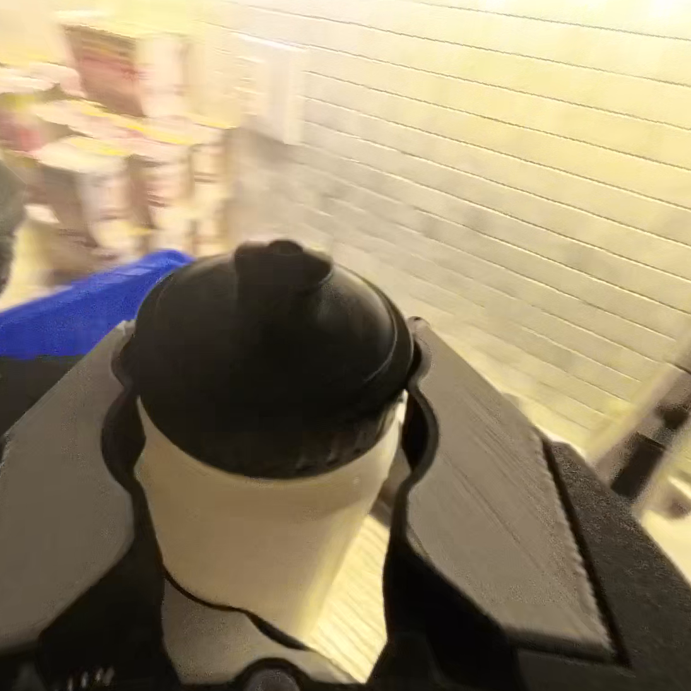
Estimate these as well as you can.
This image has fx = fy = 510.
> Estimate how far from the lens point (x=599, y=159) is.
About 0.505 m
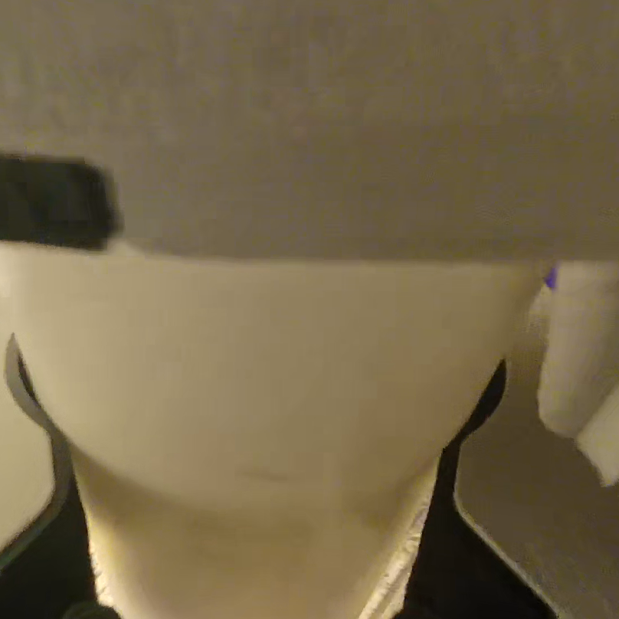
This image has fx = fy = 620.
> Estimate how far from the lens point (x=285, y=151) is.
About 0.034 m
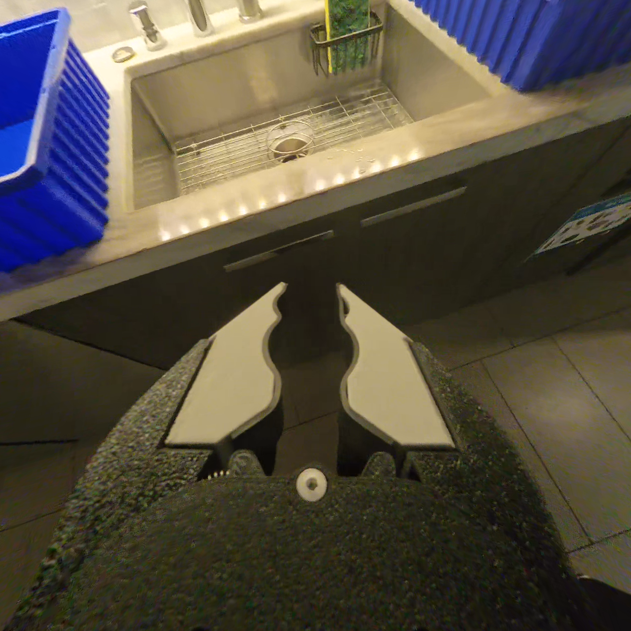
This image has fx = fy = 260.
> Estimate how far from the lens point (x=320, y=69) is.
About 0.629 m
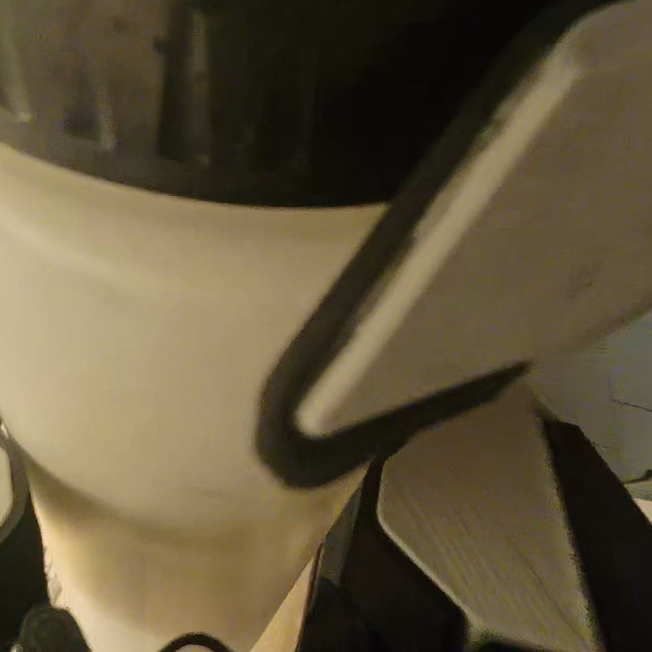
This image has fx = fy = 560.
> Estimate how far from the lens point (x=155, y=212) is.
About 0.042 m
